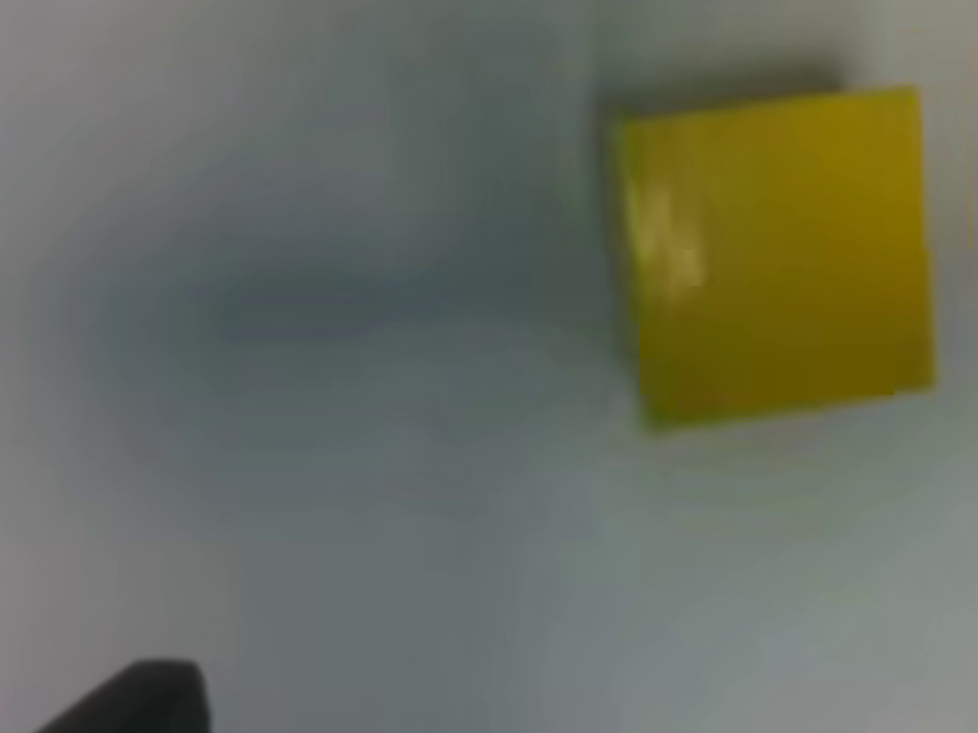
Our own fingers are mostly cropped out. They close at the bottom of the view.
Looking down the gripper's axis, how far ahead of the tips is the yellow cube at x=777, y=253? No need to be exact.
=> 7 cm
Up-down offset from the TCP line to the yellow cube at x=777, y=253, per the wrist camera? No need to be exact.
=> 2 cm up
